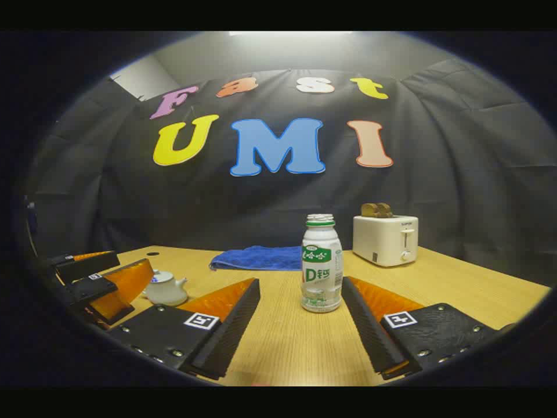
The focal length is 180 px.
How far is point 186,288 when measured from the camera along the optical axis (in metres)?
0.301

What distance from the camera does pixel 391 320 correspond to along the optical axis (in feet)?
0.185

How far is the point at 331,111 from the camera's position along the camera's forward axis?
0.614 metres

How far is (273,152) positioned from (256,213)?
272 millimetres

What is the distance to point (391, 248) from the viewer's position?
1.241 feet

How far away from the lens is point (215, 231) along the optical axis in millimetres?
663

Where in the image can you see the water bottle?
(321, 264)

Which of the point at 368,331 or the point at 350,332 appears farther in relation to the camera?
the point at 350,332

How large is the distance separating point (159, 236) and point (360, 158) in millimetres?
958

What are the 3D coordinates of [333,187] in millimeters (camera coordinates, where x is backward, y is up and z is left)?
(-622, 91, -200)

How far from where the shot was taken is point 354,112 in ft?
1.978

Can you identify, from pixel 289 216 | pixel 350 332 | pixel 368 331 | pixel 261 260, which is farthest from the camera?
pixel 289 216

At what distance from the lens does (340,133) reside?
61.4 centimetres

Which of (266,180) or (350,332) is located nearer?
(350,332)

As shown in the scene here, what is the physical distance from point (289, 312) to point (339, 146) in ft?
2.108

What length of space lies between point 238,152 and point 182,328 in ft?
2.238

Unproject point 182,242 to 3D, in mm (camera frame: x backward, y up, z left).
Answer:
(-679, -157, 431)

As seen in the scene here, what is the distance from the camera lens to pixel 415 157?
1.864 ft
